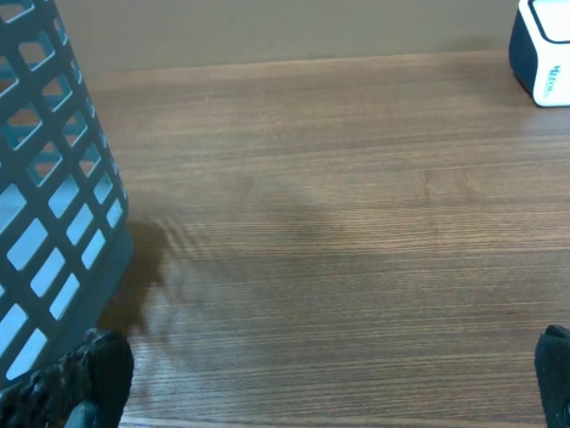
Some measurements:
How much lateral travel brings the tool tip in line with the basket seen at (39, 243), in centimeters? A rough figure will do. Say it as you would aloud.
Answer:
Left sixteen centimetres.
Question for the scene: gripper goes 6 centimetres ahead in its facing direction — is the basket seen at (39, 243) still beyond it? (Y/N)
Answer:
Y.
